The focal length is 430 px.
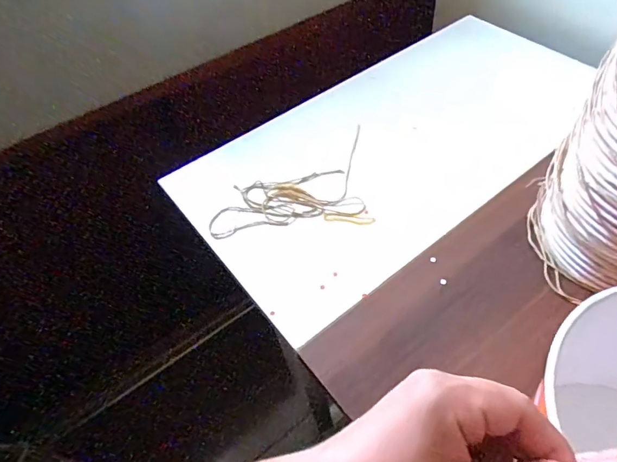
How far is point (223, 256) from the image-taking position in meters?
0.47

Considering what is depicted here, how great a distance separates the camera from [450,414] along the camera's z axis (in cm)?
17.9

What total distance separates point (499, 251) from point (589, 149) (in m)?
0.13

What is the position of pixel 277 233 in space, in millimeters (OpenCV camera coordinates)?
(-34, 3, 477)

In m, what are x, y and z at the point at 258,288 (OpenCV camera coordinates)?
(-0.050, 0.057, 0.432)

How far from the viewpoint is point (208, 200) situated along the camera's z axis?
0.52 m

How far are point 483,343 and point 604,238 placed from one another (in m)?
0.14

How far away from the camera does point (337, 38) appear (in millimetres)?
869

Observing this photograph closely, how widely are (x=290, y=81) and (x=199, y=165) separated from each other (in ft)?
1.22

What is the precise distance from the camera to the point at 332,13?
0.84m

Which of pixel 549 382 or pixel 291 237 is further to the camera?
pixel 291 237

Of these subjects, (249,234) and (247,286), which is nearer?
(247,286)

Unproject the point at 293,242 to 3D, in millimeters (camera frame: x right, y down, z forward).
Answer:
(-16, 12, 467)

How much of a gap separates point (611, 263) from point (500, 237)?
104 mm

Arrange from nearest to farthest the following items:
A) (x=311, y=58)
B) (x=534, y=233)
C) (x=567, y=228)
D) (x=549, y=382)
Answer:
(x=549, y=382), (x=567, y=228), (x=534, y=233), (x=311, y=58)

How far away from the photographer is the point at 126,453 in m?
0.32

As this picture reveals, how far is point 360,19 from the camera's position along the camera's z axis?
0.88 m

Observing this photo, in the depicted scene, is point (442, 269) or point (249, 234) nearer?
point (442, 269)

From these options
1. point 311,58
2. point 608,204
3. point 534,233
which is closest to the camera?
point 608,204

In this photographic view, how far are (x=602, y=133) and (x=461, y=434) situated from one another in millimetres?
276

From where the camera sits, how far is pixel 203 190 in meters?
0.53

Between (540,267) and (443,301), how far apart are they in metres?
0.10

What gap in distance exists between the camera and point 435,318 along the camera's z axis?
0.40 meters
